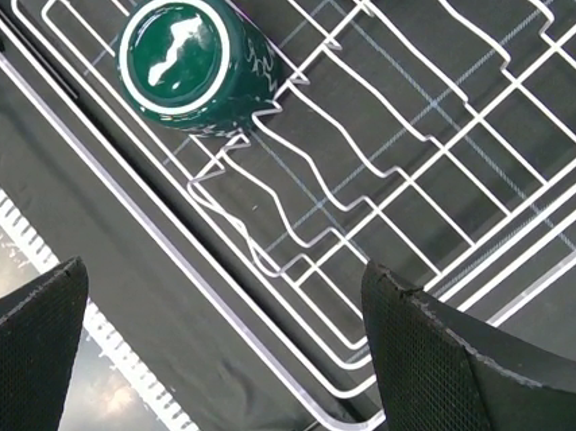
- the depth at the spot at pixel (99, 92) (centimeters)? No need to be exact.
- 42 cm
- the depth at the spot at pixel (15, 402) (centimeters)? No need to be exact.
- 10 cm
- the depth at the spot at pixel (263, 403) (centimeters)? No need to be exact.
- 42 cm
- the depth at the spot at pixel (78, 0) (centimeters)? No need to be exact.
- 42 cm
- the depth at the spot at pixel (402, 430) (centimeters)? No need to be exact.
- 12 cm
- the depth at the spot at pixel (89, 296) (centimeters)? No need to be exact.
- 44 cm
